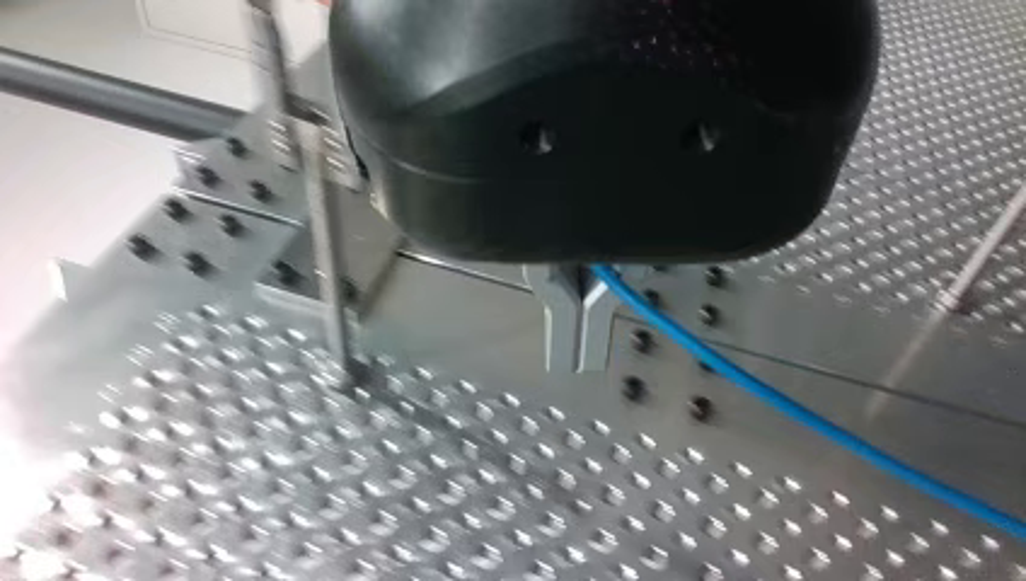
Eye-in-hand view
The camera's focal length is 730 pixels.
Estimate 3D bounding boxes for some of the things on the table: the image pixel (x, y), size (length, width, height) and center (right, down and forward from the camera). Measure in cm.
- metal rod: [327, 238], [1.1, 1.1, 11.9], [-6.8, -0.3, 27.4] cm

